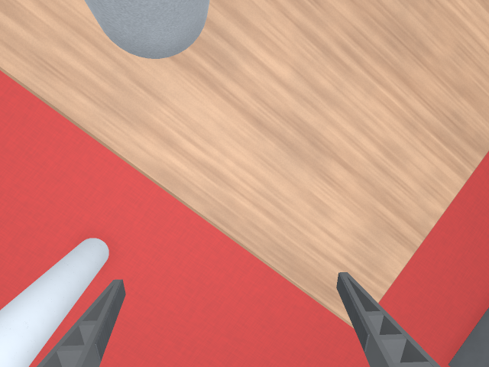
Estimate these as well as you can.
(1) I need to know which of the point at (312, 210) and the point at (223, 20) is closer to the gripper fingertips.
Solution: the point at (312, 210)
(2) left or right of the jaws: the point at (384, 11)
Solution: right
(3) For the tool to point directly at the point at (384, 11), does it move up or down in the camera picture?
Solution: up
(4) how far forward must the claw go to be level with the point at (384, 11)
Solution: 0.15 m
